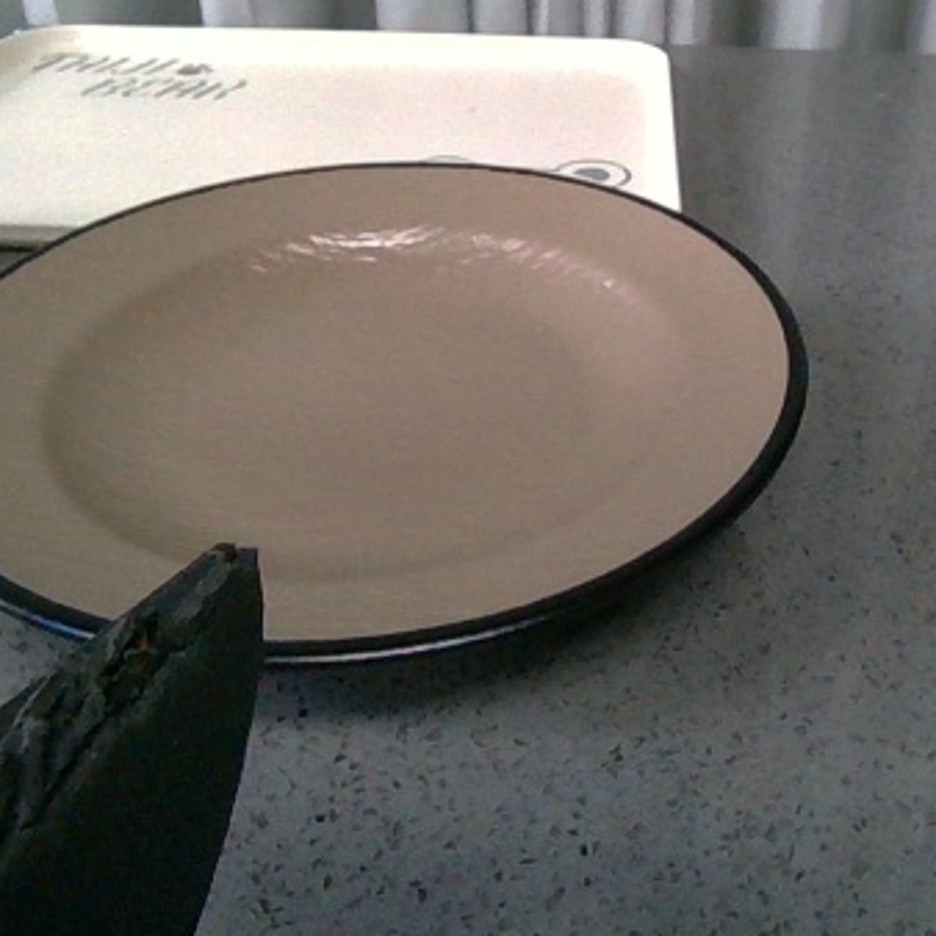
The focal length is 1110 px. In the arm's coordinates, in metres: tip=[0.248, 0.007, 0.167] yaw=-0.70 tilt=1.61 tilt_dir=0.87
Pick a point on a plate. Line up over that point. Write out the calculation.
Plate: at (463, 389)
Going straight down, the gripper lands: below the picture
Gap right in the picture ≈ -0.049 m
Gap up in the picture ≈ 0.202 m
Picture right, in the arm's axes = (cos(yaw), sin(yaw)) = (cos(-0.70), sin(-0.70)) = (0.765, -0.644)
Picture up, in the arm's axes = (-sin(yaw), cos(yaw)) = (0.644, 0.765)
Move = gap right × picture right + gap up × picture up = -0.049 × (0.765, -0.644) + 0.202 × (0.644, 0.765) = (0.093, 0.186) m
New position = tip + move = (0.248, 0.007) + (0.093, 0.186) = (0.341, 0.193) m
Length of the move = √(0.093² + 0.186²) = 0.208 m
Lined up before the move (within 0.02 m)? 0.208 ≥ 0.02, so no
